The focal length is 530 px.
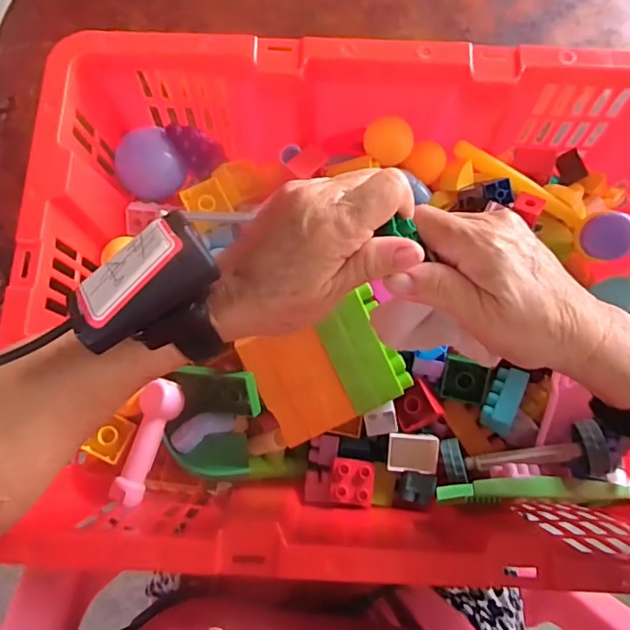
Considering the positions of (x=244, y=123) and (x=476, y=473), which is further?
(x=244, y=123)

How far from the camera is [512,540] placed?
0.305 metres

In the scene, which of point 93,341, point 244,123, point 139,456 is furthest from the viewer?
point 244,123

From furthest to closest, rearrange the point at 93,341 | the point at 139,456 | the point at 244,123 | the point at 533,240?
the point at 244,123
the point at 139,456
the point at 533,240
the point at 93,341

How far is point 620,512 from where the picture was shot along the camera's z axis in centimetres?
40.1

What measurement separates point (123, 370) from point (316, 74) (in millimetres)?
252

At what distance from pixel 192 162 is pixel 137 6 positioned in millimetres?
266

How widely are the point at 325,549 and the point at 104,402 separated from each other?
0.150 metres

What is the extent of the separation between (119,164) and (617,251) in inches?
15.17

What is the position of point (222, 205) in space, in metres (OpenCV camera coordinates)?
(-0.073, -0.086, 0.412)

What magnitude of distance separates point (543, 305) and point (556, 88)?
21.8 centimetres

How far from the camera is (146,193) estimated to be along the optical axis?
443 mm

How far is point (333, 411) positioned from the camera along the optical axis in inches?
14.88

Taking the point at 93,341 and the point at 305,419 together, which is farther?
the point at 305,419

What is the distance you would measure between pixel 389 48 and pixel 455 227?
181 millimetres

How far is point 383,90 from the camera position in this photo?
0.403 metres

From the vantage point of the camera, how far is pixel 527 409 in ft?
1.389

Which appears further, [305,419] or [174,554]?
[305,419]

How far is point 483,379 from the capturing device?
39.4 cm

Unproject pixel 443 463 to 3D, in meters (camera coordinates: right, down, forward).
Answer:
(0.093, 0.108, 0.384)

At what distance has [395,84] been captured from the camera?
396mm

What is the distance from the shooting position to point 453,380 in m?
0.397

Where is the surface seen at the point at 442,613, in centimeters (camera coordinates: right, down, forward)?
(10.7, 25.1, 44.3)
